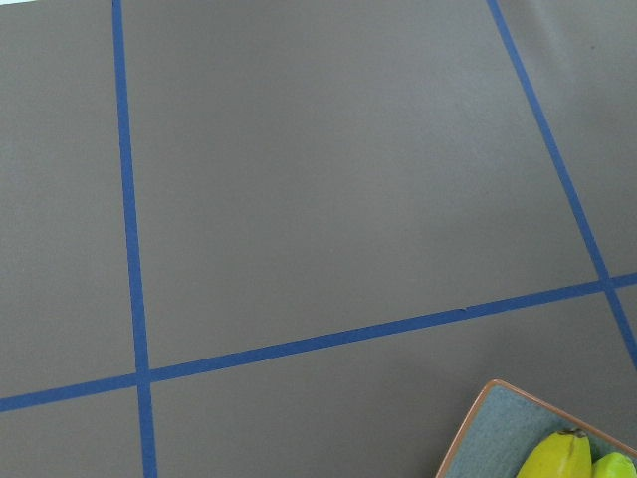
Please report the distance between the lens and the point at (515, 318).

It's 39.7 cm away.

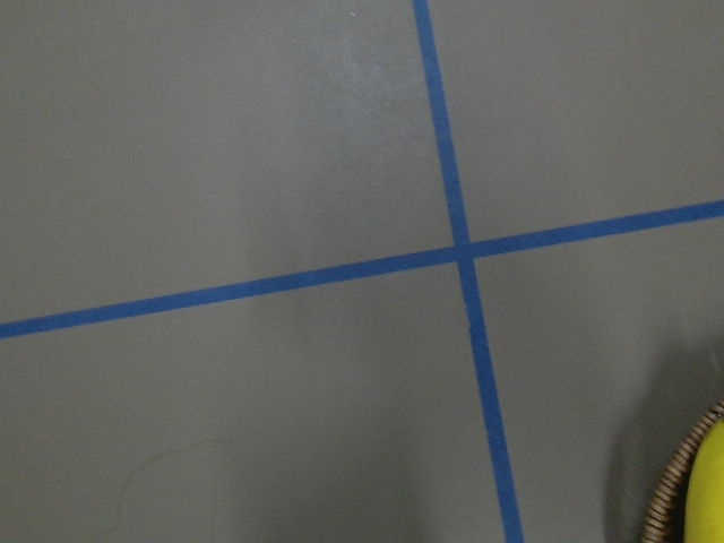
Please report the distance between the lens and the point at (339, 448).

It's 31.1 cm away.

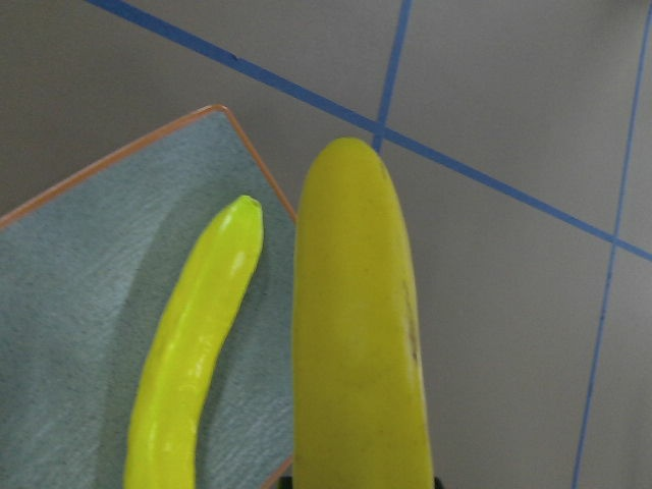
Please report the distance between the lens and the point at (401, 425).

It's 13.1 cm away.

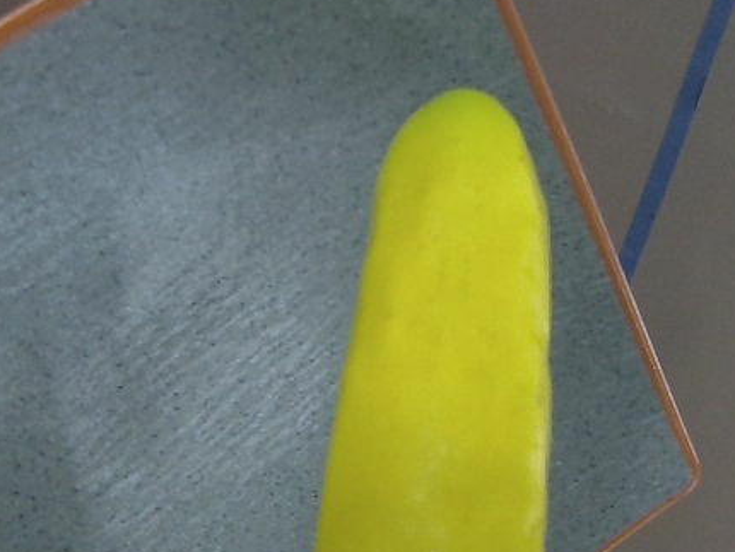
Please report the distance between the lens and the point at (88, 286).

It's 17.7 cm away.

